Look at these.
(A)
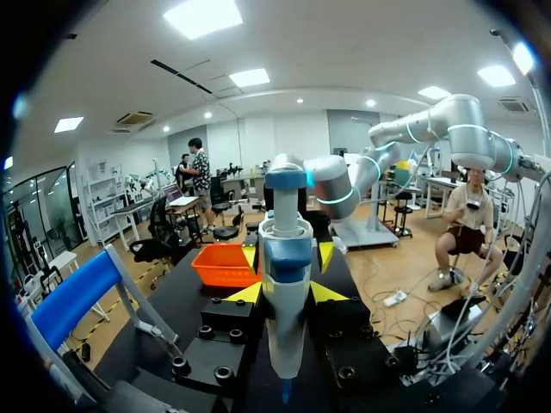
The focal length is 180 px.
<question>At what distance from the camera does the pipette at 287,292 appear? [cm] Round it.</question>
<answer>9 centimeters.</answer>
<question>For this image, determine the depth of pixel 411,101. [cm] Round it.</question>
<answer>285 centimeters.</answer>
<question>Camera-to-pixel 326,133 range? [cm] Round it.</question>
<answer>481 centimeters.</answer>
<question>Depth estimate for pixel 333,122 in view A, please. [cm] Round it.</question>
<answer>471 centimeters.</answer>
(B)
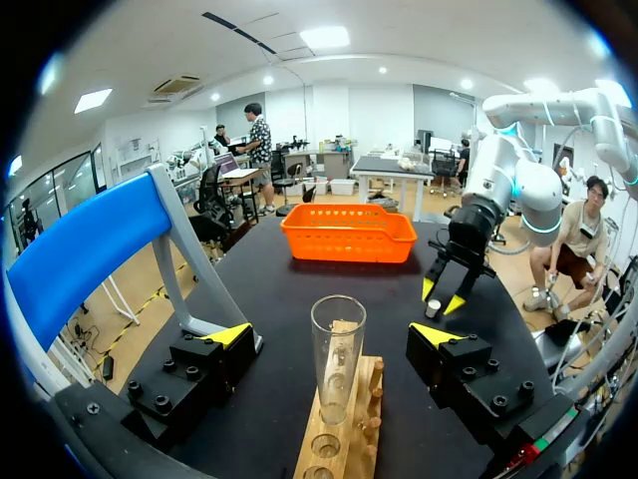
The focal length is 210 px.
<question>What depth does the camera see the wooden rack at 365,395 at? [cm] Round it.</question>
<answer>20 centimeters.</answer>
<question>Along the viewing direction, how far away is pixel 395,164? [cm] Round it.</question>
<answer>193 centimeters.</answer>
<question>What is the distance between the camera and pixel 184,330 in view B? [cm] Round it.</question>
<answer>29 centimeters.</answer>
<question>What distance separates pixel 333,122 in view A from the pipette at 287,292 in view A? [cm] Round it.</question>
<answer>556 centimeters.</answer>
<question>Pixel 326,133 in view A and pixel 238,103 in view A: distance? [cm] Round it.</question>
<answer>262 centimeters.</answer>
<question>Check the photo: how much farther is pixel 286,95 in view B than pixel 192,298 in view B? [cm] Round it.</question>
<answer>387 centimeters.</answer>
